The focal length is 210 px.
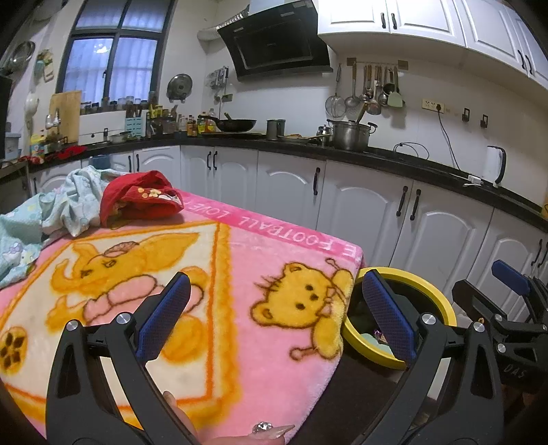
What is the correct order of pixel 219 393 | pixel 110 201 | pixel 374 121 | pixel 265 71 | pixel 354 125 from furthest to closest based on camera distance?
1. pixel 265 71
2. pixel 374 121
3. pixel 354 125
4. pixel 110 201
5. pixel 219 393

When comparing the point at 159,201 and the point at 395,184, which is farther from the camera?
the point at 395,184

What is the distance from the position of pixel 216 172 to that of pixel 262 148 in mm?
433

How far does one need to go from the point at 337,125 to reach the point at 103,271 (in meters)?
1.213

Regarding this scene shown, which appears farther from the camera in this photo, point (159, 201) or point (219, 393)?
point (159, 201)

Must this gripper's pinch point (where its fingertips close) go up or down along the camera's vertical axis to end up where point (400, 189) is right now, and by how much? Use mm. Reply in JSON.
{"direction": "up", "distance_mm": 145}

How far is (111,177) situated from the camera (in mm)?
482

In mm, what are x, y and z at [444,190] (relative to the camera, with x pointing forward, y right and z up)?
(609, 656, 103)

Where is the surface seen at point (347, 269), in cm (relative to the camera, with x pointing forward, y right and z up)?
(36.1, 13.4, -9.6)

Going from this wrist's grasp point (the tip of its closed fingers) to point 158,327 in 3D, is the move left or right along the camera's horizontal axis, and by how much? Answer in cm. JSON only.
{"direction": "left", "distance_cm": 4.9}

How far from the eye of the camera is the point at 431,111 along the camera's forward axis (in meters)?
0.910

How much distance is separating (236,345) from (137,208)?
43.1 cm

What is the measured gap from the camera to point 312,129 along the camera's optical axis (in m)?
1.427

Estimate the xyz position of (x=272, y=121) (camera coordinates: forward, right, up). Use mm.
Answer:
(1342, -10, 662)

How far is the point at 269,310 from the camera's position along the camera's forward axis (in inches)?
10.23

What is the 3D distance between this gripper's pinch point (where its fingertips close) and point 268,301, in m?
0.168

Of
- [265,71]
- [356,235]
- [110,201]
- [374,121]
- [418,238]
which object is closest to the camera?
[110,201]

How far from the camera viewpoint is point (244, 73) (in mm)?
1535

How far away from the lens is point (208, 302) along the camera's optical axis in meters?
0.260

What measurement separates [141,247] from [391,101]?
1.395m

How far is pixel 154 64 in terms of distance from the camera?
1544mm

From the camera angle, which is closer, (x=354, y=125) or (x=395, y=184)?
(x=395, y=184)

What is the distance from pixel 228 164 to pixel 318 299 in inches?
44.39

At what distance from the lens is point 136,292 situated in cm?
24.9

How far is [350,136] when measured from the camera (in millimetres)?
1073

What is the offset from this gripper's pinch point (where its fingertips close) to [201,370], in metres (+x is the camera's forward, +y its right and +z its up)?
(0.032, -0.073, -0.121)

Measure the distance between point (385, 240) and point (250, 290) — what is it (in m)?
0.732
